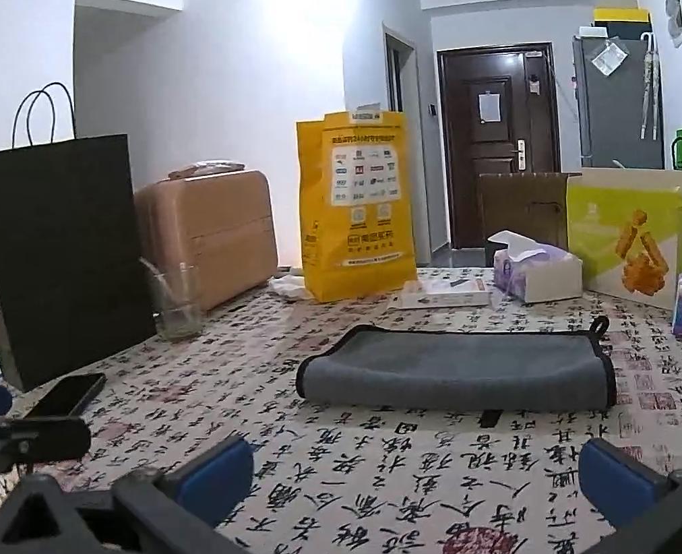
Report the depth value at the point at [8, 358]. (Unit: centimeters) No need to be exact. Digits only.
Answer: 59
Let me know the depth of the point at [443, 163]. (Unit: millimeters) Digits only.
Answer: 5098
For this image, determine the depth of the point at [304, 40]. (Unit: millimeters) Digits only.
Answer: 3116
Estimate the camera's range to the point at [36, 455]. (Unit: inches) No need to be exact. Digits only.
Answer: 7
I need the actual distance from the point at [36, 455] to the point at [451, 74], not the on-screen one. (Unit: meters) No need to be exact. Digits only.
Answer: 5.37
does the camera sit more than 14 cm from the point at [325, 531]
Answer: Yes.
